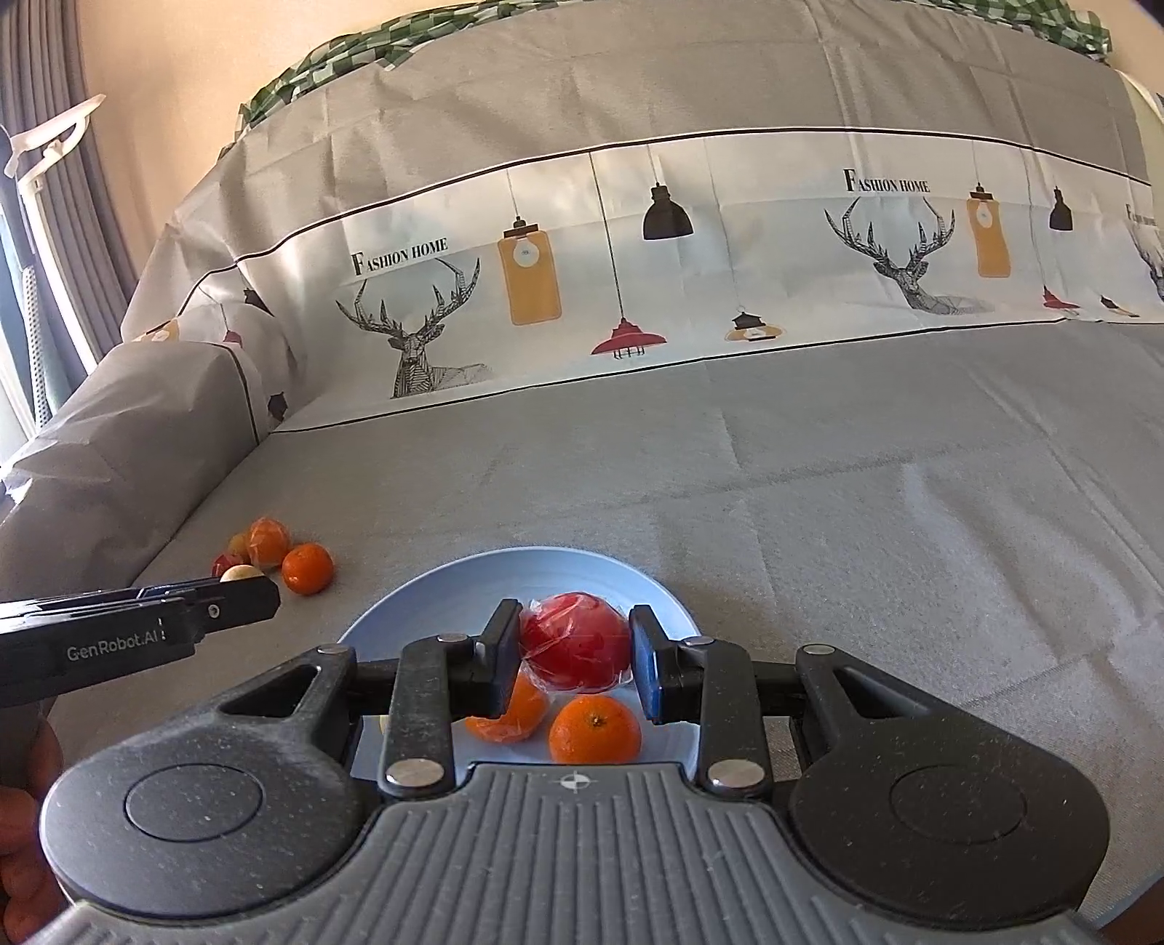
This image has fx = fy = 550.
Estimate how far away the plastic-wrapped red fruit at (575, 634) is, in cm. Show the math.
Actual span ≈ 2.5 cm
Opposite edges: (575, 592), (575, 692)
Apparent span = 692 - 592 = 100 px
Distance from the camera = focal length * actual span / apparent span = 550 * 2.5 / 100 = 13.8 cm
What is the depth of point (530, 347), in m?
0.61
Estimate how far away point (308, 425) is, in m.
0.59
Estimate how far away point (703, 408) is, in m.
0.45
